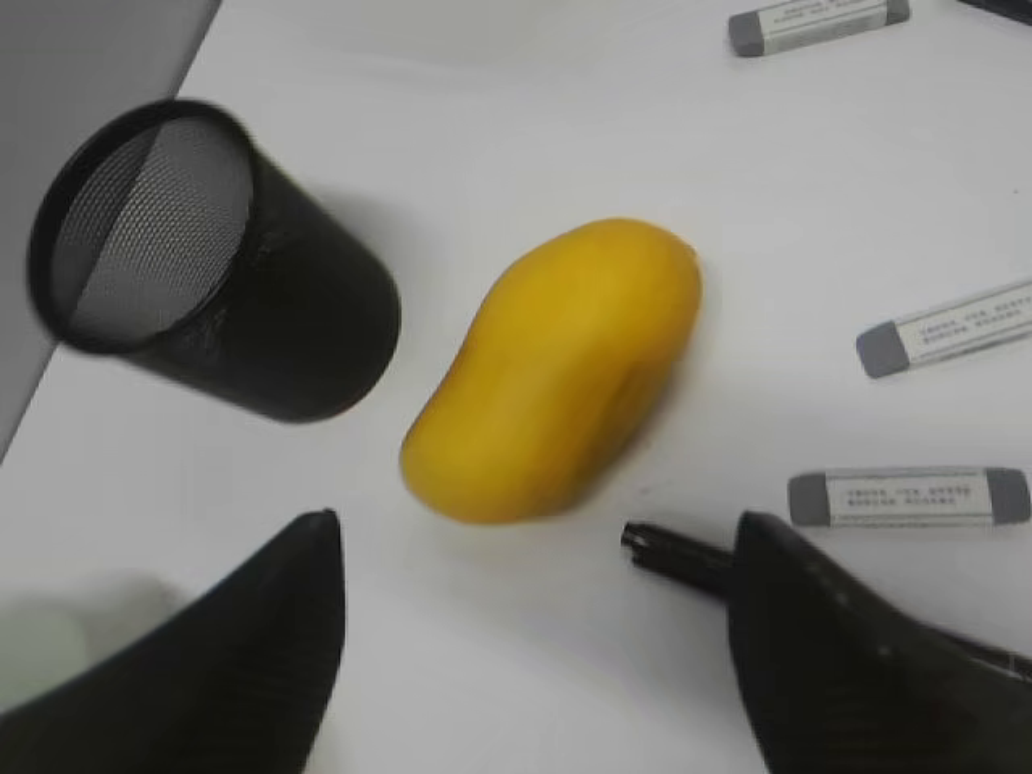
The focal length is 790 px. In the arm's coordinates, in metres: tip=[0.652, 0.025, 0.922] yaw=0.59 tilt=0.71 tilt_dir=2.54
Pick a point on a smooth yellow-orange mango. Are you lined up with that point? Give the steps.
Smooth yellow-orange mango: pixel (574, 342)
Where the gripper would land, going straight down: (662, 592)
Gap right in the image ≈ -0.016 m
Gap up in the image ≈ 0.070 m
Image right, in the arm's axes = (cos(yaw), sin(yaw)) = (cos(0.59), sin(0.59)) = (0.831, 0.556)
Image up, in the arm's axes = (-sin(yaw), cos(yaw)) = (-0.556, 0.831)
Move = gap right × image right + gap up × image up = -0.016 × (0.831, 0.556) + 0.070 × (-0.556, 0.831) = (-0.052, 0.049) m
Goal = tip + move = (0.652, 0.025) + (-0.052, 0.049) = (0.600, 0.074) m
Distance to move = √((-0.052)² + 0.049²) = 0.071 m
Lined up (within 0.02 m)? 0.071 ≥ 0.02, so no
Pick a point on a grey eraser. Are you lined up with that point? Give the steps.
Grey eraser: pixel (879, 347)
Where the gripper would land, going straight down: (662, 592)
Gap right in the image ≈ 0.070 m
Gap up in the image ≈ 0.074 m
Image right, in the arm's axes = (cos(yaw), sin(yaw)) = (cos(0.59), sin(0.59)) = (0.831, 0.556)
Image up, in the arm's axes = (-sin(yaw), cos(yaw)) = (-0.556, 0.831)
Move = gap right × image right + gap up × image up = 0.070 × (0.831, 0.556) + 0.074 × (-0.556, 0.831) = (0.017, 0.100) m
Goal = tip + move = (0.652, 0.025) + (0.017, 0.100) = (0.669, 0.125) m
Distance to move = √(0.017² + 0.100²) = 0.101 m
Lined up (within 0.02 m)? 0.101 ≥ 0.02, so no
